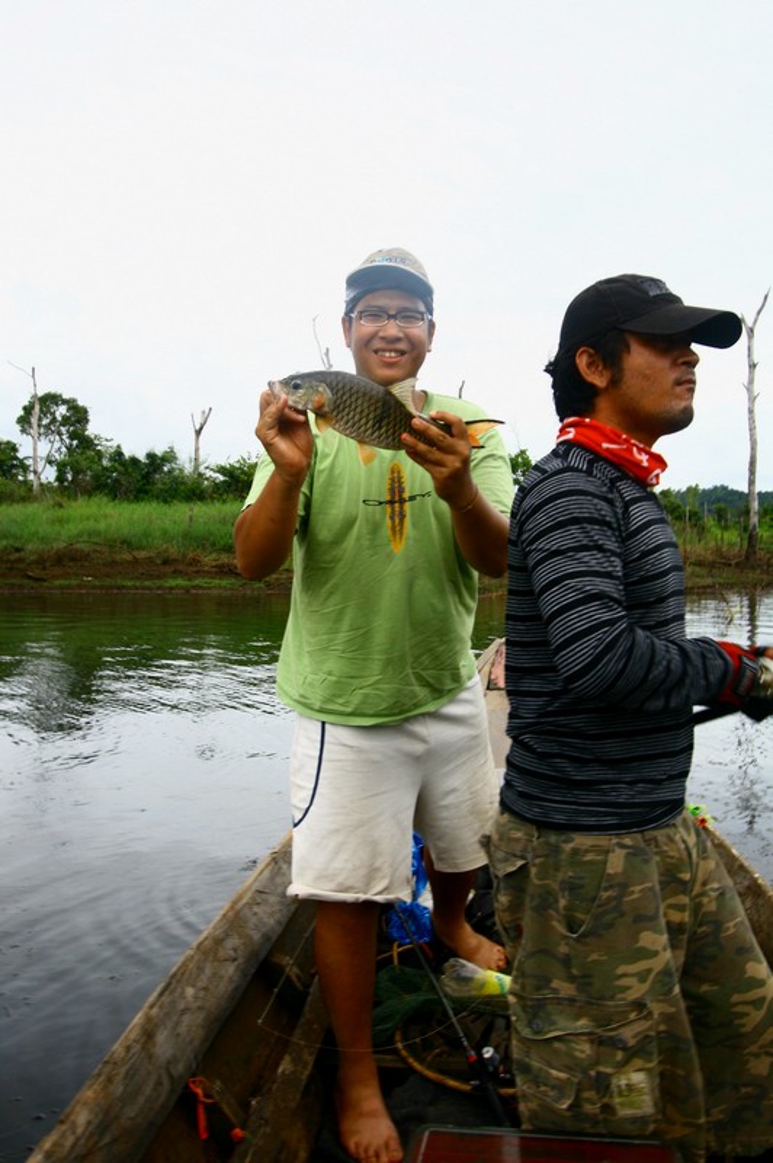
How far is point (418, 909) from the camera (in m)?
3.424
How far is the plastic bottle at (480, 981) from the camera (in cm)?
293.9
